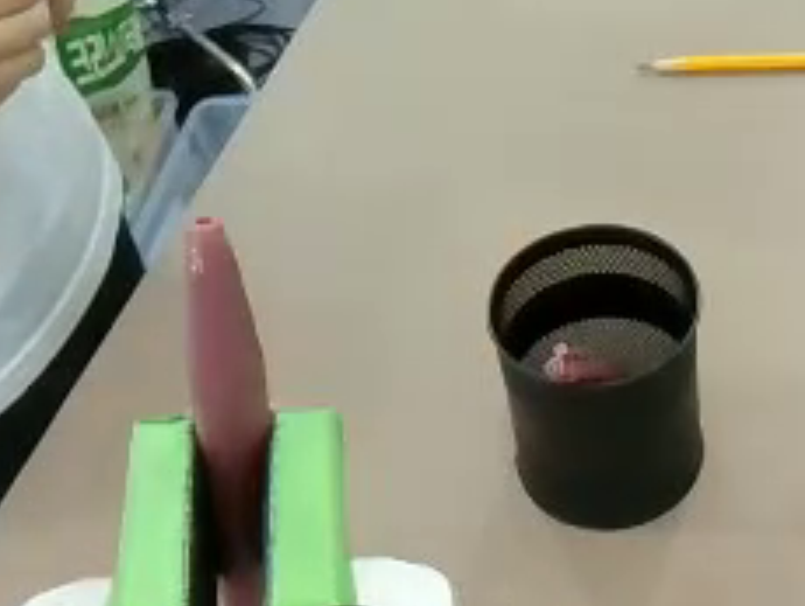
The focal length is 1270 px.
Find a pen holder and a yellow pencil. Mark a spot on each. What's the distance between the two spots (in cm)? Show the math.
Pen holder: pixel (593, 310), depth: about 52.2 cm
Yellow pencil: pixel (764, 61), depth: about 68.7 cm
Gap in the image plane: about 19.6 cm
Depth gap = 68.7 - 52.2 = 16.5 cm
Distance = sqrt(gap in the image plane^2 + depth gap^2) = sqrt(19.6^2 + 16.5^2) = 25.6 cm
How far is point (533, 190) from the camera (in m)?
0.672
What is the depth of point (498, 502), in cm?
53.5
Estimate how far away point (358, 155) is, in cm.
73.6
